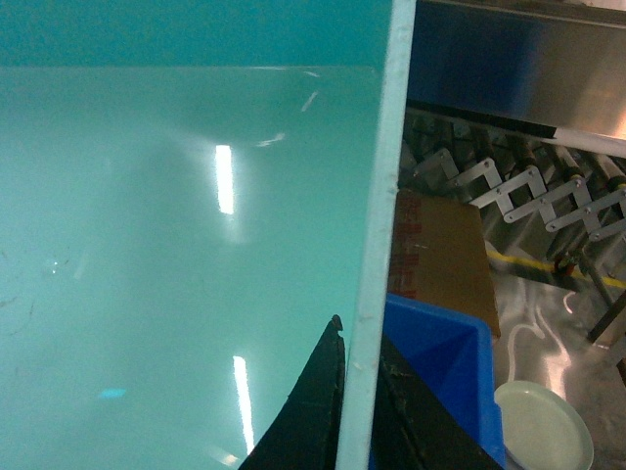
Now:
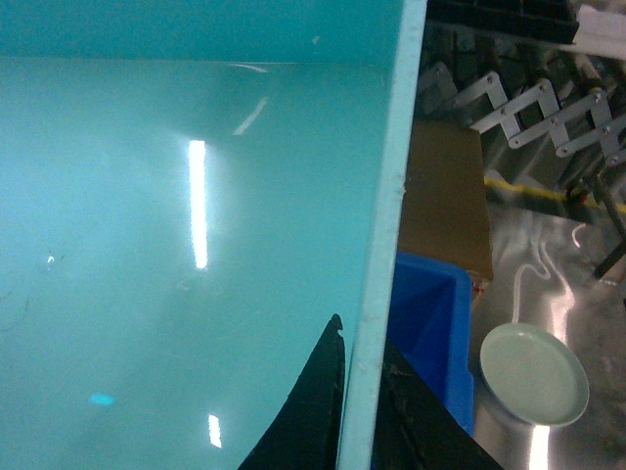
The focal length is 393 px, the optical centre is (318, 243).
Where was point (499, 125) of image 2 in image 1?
[495, 202]
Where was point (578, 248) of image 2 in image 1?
[570, 313]
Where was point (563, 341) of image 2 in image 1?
[565, 399]
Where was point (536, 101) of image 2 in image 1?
[526, 183]
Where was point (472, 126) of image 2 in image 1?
[472, 202]
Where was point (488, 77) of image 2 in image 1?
[485, 162]
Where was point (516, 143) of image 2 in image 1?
[511, 218]
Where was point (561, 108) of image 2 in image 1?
[548, 190]
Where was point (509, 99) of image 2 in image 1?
[503, 181]
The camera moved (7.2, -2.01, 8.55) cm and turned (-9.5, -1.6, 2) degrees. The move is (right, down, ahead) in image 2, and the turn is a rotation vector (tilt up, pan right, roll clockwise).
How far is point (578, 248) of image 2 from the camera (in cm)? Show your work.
In image 1: (570, 313)
Lens distortion: small
Corrected for the turn = (570, 313) rotated by (9.5, 1.6, -2) degrees = (583, 239)
Parallax in y = 239 − 248 = -9 px, too small to triangulate
Estimated depth ≈ 96.0 cm
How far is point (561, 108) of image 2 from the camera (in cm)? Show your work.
In image 1: (548, 190)
Lens distortion: small
Corrected for the turn = (548, 190) rotated by (9.5, 1.6, -2) degrees = (569, 111)
Parallax in x = 569 − 561 = 8 px, too small to triangulate
Estimated depth ≈ 91.1 cm
